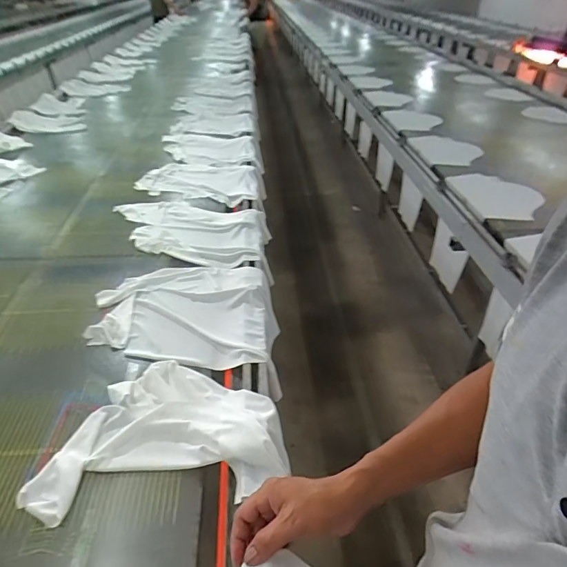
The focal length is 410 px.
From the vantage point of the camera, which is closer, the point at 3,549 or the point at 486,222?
the point at 3,549

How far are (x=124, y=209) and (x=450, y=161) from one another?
140.5 cm

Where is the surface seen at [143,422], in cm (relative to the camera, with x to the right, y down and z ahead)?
(-26.6, 26.4, 78.6)

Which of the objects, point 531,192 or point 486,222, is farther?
point 531,192

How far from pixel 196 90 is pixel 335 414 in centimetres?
215.9

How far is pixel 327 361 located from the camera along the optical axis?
75.54 inches

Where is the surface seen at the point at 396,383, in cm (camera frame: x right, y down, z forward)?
(52.1, 45.8, 189.9)

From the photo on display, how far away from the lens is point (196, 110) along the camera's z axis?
231.1 cm

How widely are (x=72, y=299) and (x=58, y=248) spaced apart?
0.846 ft

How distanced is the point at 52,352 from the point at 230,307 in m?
0.423

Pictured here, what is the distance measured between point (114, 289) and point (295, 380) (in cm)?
96.0

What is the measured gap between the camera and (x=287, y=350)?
2088 mm

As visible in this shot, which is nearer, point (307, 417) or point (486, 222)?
point (486, 222)

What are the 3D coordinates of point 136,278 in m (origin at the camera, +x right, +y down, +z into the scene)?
(-0.409, -0.014, 1.147)

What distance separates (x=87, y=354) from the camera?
95.1 cm

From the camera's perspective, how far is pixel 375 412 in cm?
178.4

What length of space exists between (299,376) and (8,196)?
4.443ft

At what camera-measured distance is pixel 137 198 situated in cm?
151.7

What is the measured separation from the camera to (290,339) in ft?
6.965

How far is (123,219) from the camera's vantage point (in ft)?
4.721

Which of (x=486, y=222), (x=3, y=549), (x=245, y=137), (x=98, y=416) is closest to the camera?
(x=3, y=549)

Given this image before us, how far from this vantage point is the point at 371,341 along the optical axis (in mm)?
2023

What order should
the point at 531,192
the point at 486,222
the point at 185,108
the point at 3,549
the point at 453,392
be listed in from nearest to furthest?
the point at 453,392 → the point at 3,549 → the point at 486,222 → the point at 531,192 → the point at 185,108
